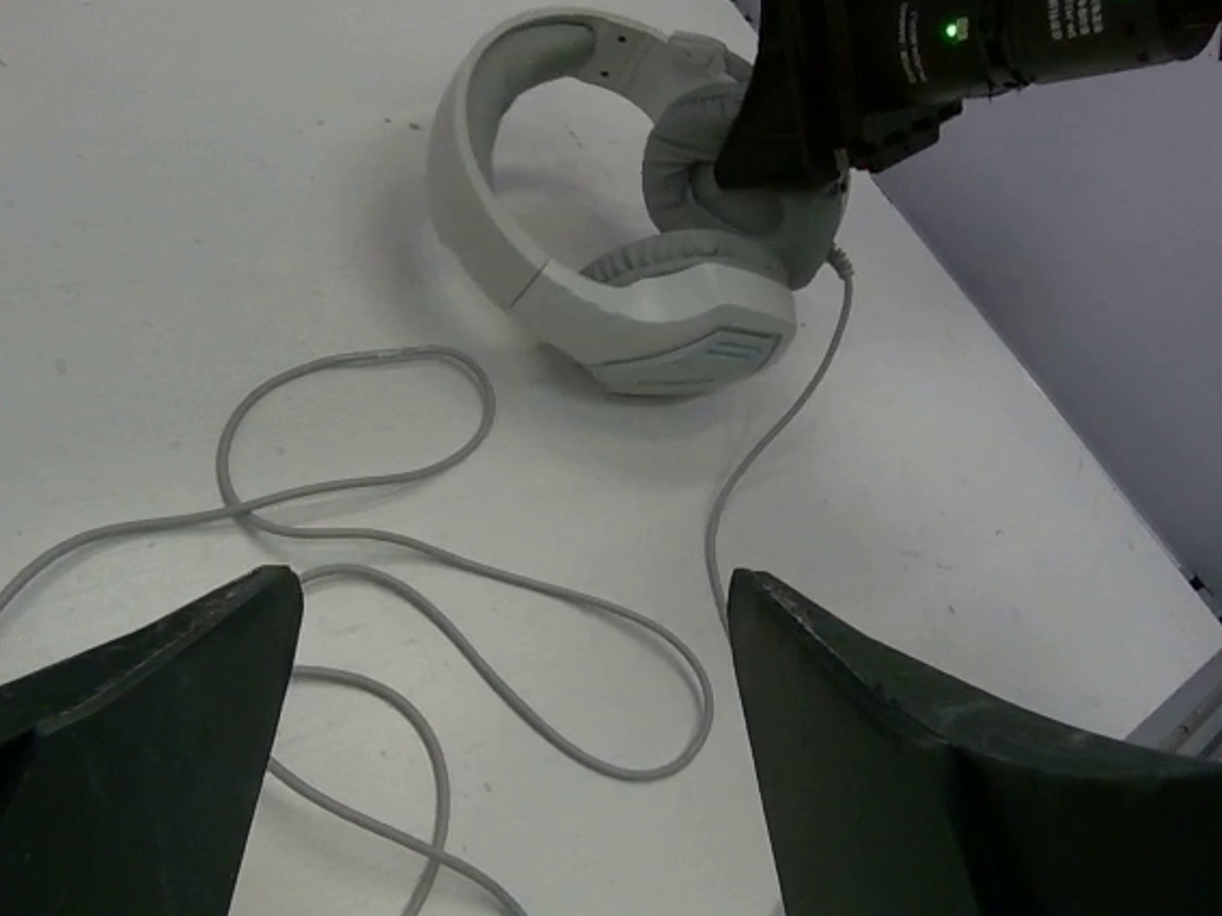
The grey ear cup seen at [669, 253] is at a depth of 38.4 centimetres.
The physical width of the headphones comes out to 19.1 centimetres.
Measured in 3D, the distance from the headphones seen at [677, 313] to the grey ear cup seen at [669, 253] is 3.3 centimetres.
